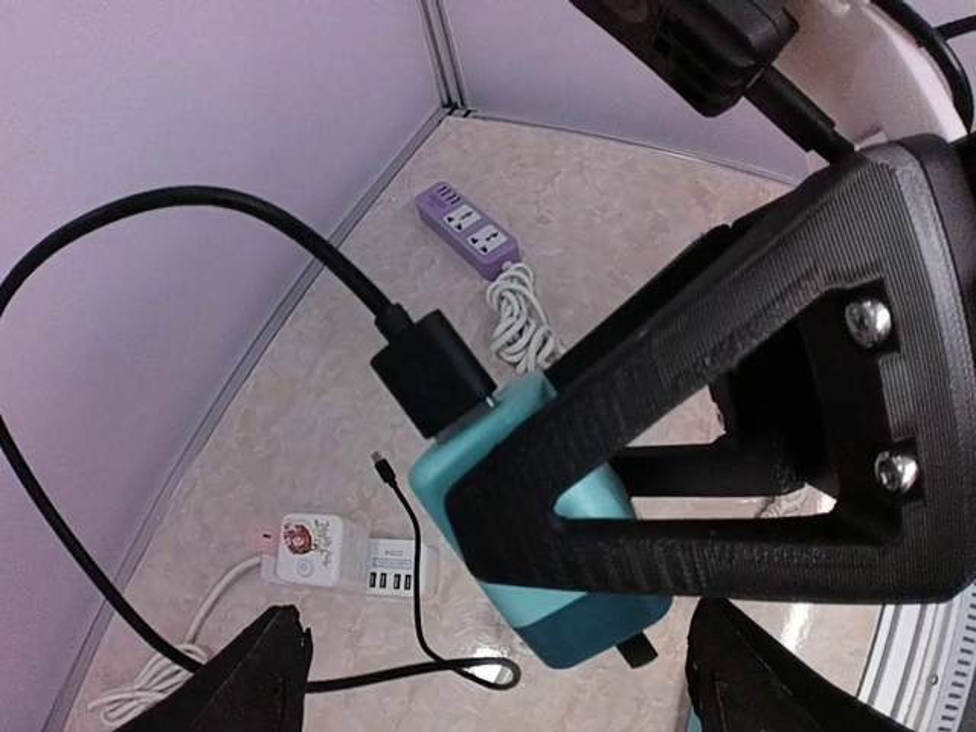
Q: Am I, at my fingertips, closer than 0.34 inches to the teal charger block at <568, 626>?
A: nope
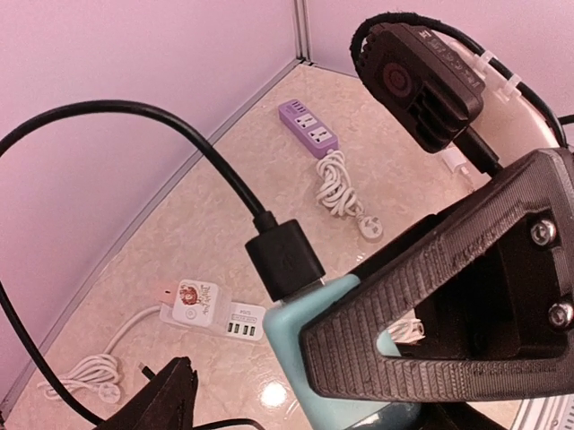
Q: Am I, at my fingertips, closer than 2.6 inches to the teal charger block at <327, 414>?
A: yep
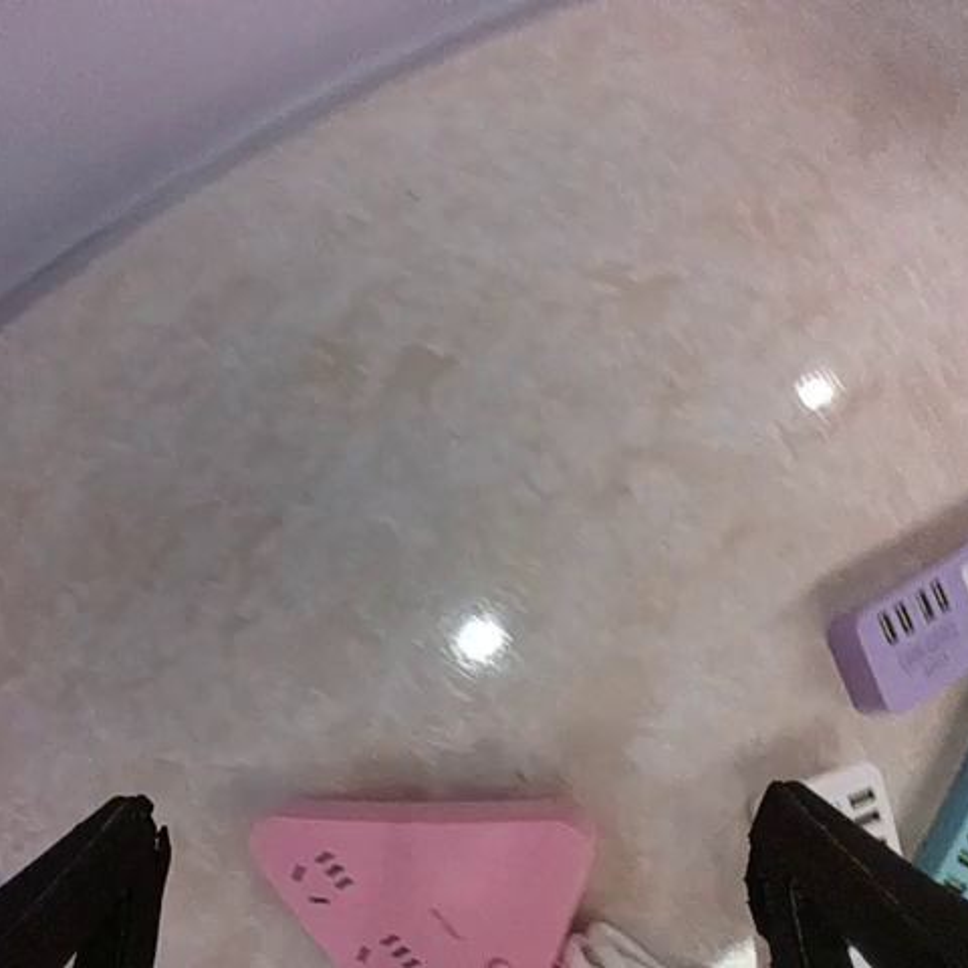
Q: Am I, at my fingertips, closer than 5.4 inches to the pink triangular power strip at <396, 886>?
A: nope
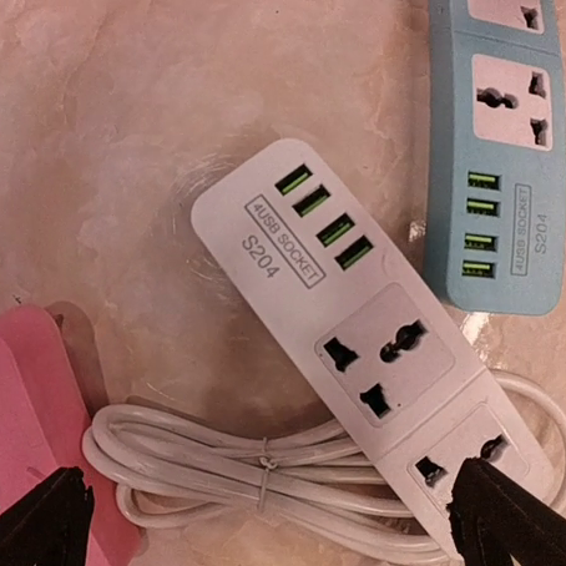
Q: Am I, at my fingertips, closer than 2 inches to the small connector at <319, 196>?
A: nope
